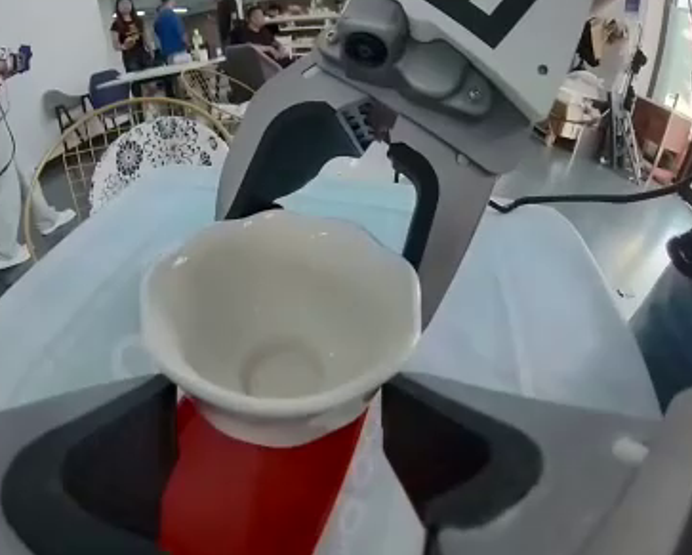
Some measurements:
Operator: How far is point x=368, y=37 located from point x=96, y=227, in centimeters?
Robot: Roughly 36.9 centimeters in a straight line.
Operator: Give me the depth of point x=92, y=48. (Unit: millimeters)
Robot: Looks like 1707 millimeters.
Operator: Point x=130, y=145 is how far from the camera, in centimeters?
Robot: It's 54.8 centimeters away.
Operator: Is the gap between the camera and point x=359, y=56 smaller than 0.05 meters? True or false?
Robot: false
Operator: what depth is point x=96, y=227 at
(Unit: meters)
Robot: 0.270 meters or so.
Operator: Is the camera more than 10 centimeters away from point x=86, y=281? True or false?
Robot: true
